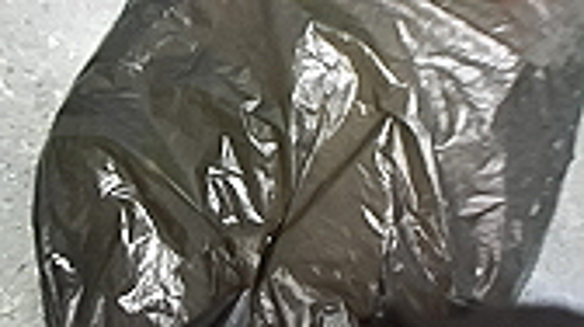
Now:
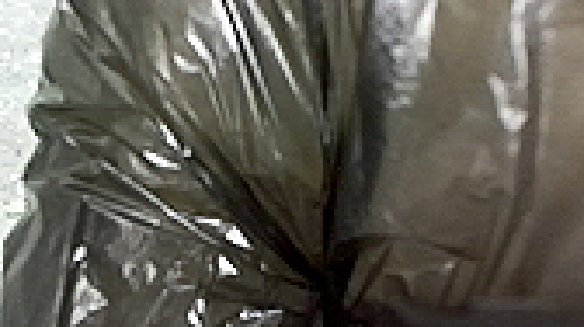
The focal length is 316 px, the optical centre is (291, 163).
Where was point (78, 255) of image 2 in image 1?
out of view
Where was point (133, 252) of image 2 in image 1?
out of view
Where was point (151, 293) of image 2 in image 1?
out of view
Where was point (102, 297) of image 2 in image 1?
out of view
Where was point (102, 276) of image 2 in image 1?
out of view
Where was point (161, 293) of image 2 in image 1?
out of view
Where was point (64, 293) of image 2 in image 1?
out of view
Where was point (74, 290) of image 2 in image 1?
out of view
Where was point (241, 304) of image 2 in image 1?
out of view
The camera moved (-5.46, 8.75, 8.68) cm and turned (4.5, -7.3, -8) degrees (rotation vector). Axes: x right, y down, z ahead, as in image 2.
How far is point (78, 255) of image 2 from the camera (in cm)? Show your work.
In image 1: out of view, so can't triangulate
Depth by eye: about 14.3 cm
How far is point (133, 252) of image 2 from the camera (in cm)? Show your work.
In image 1: out of view, so can't triangulate
Depth by eye: about 14.3 cm
